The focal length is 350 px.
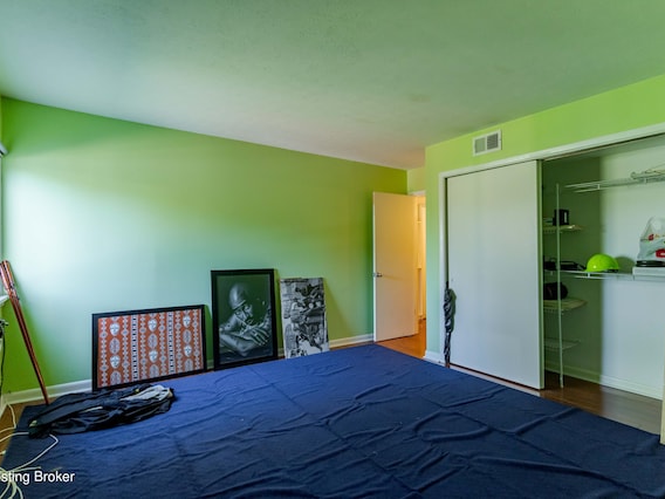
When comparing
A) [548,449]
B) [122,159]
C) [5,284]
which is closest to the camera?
[548,449]

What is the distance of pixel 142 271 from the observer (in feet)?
10.8

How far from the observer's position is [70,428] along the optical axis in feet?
7.17

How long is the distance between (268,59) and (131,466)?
2.45m

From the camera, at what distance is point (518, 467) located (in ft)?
5.89

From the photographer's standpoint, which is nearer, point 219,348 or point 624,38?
point 624,38

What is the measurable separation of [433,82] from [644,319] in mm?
2769

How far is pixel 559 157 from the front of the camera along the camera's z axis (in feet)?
10.4

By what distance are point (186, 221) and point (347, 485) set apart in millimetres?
2816

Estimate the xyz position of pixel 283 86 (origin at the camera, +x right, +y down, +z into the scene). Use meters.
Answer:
(-0.36, -1.20, 2.58)

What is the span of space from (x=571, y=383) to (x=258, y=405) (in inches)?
116

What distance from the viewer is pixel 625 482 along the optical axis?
168 cm

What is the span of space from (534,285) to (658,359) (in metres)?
1.11

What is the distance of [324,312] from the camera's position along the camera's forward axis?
14.5ft

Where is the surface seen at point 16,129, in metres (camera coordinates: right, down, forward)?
(-2.57, -0.98, 2.76)

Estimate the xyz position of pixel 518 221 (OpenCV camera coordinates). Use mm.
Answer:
(1733, -258, 3372)

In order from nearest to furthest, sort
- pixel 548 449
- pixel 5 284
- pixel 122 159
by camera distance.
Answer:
pixel 548 449
pixel 5 284
pixel 122 159

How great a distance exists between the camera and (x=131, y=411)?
2.33 meters

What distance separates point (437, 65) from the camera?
2.33 m

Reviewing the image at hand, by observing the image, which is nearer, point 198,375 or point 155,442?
point 155,442

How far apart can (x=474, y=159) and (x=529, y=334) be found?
178 cm

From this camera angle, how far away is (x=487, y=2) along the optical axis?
1.74 metres

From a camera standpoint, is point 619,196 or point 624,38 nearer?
point 624,38
